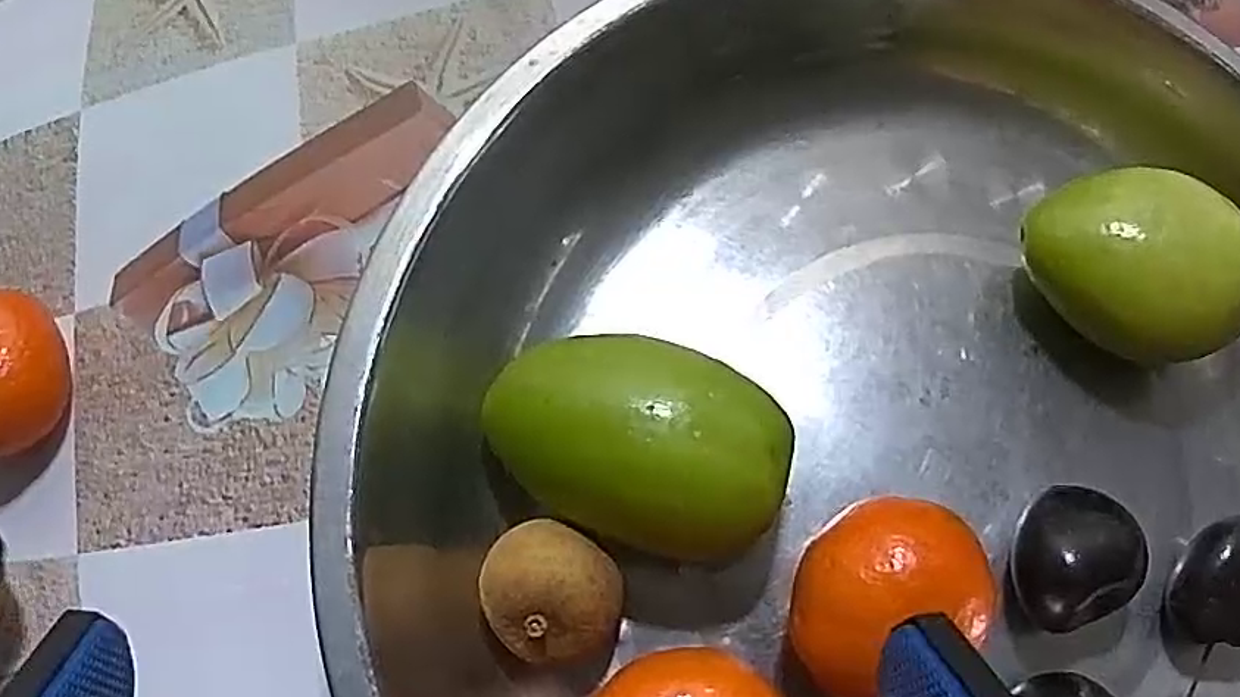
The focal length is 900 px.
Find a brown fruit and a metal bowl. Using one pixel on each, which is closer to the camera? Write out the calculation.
Brown fruit: at (547, 590), depth ≈ 14.9 cm
Metal bowl: at (777, 159), depth ≈ 18.9 cm
Comparison: 14.9 < 18.9
Closer: brown fruit
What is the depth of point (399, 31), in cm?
21.9
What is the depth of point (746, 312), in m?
0.181
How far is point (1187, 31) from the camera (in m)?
0.146
